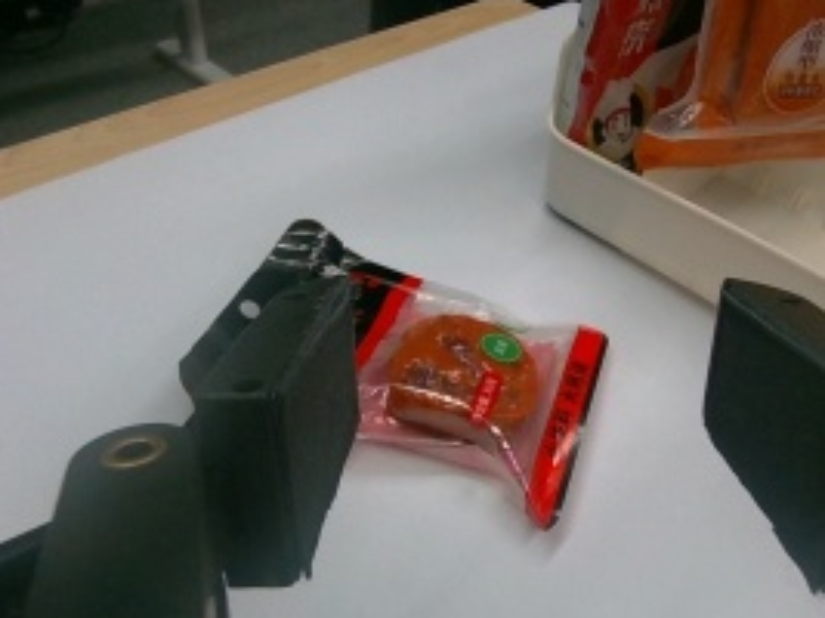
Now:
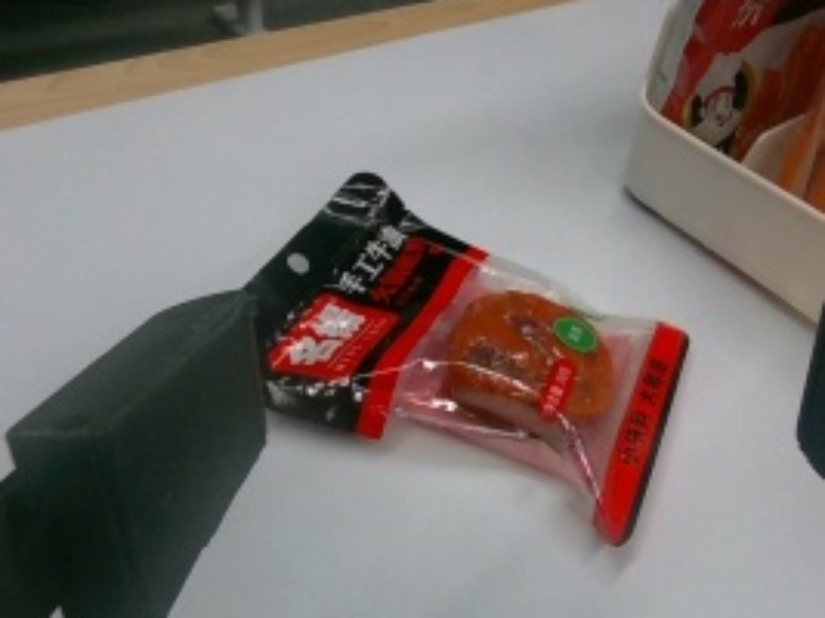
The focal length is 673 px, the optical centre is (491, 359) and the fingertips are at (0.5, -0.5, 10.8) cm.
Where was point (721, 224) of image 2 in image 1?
[632, 230]
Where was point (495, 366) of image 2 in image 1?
[430, 384]
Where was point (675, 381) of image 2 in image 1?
[595, 379]
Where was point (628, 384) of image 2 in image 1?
[553, 386]
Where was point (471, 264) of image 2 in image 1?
[407, 292]
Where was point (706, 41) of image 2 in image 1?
[596, 71]
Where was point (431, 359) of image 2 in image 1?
[372, 384]
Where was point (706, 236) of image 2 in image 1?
[622, 242]
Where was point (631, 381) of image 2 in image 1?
[555, 383]
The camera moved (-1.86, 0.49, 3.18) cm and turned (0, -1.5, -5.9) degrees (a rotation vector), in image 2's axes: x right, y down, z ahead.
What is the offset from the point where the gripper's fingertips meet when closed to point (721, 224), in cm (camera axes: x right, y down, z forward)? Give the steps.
In image 1: (632, 230)
Lens distortion: small
Without the rotation = (632, 230) rotated by (0, 1.5, 5.9) degrees = (663, 245)
Disparity in x = 663 - 721 = -58 px
Pixels from centre = 663 - 491 = 172 px
Depth = (focal length * move right - pixels from centre * move ahead) / disparity = (673 * (-1.86) - 172 * 3.18) / (-58) = (-1251.78 - 546.96) / (-58) = -1798.74 / (-58) = 31.0 cm
Right of the camera = (x - centre x) * depth / focal length = (721 - 491) * 31.0 / 673 = 10.6 cm
Down from the camera = (y - centre y) * depth / focal length = (224 - 359) * 31.0 / 673 = -6.2 cm
Offset = (right, down, depth) - fingertips = (10.6, -6.2, 31.0) - (0.5, -0.5, 10.8) = (10.1, -5.7, 20.2) cm
Between the fingers? no
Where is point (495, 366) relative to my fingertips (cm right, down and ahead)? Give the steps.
In image 1: (430, 384)
Lens distortion: small
Without the rotation = (430, 384) rotated by (0, 1.5, 5.9) degrees = (445, 378)
Disparity in x = 445 - 495 = -50 px
Pixels from centre = 445 - 491 = -46 px
Depth = (focal length * move right - pixels from centre * move ahead) / disparity = (673 * (-1.86) - (-46) * 3.18) / (-50) = (-1251.78 - (-146.28)) / (-50) = -1105.5 / (-50) = 22.1 cm
Right of the camera = (x - centre x) * depth / focal length = (495 - 491) * 22.1 / 673 = 0.1 cm
Down from the camera = (y - centre y) * depth / focal length = (366 - 359) * 22.1 / 673 = 0.2 cm
Offset = (right, down, depth) - fingertips = (0.1, 0.2, 22.1) - (0.5, -0.5, 10.8) = (-0.4, 0.7, 11.3) cm
Between the fingers? no
